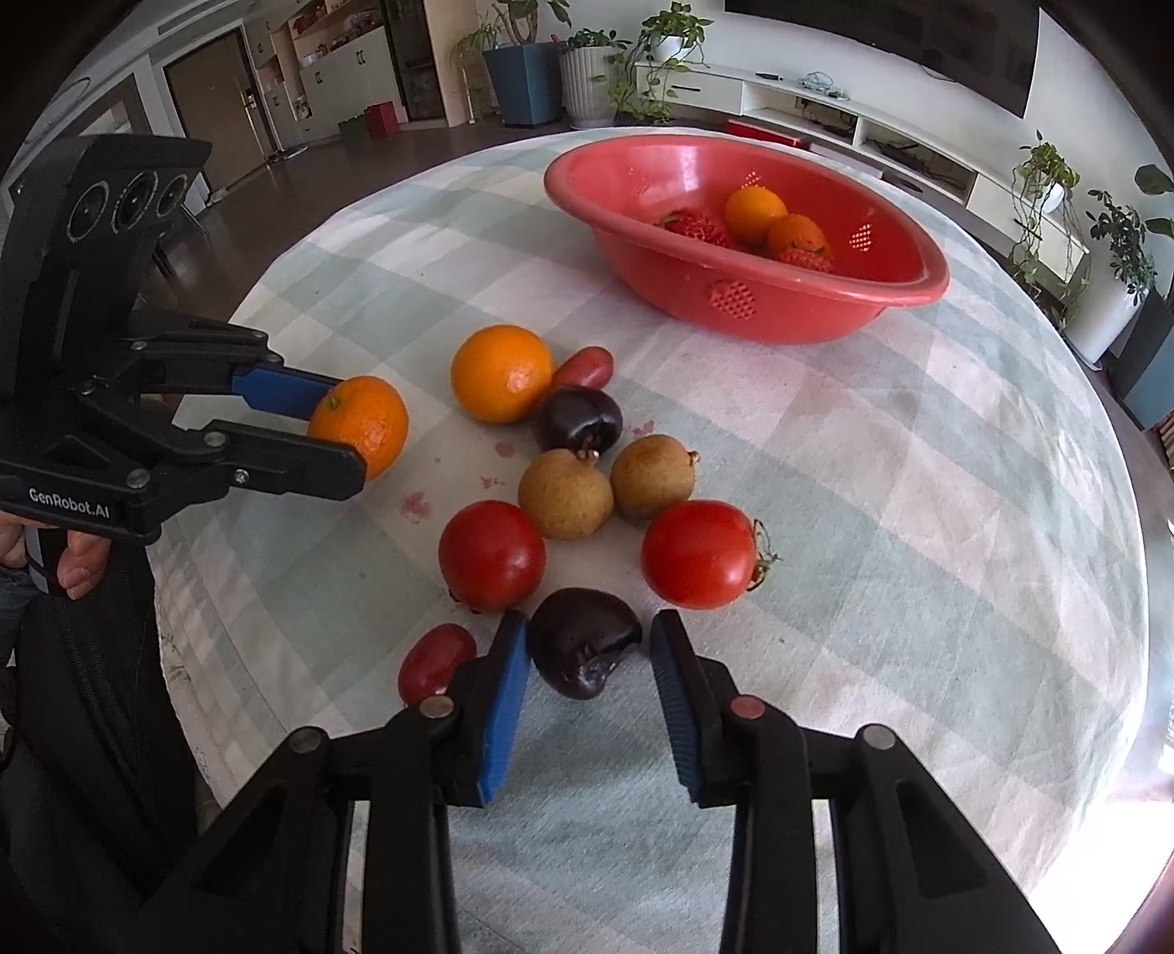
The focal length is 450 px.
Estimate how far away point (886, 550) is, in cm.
13.4
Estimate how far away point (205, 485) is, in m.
0.093
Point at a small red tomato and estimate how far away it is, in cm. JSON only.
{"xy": [430, 664], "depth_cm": 11.2}
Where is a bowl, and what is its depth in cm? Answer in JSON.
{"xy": [621, 183], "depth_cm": 20.5}
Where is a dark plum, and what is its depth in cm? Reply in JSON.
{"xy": [580, 634], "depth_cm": 10.9}
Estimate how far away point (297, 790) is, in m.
0.051
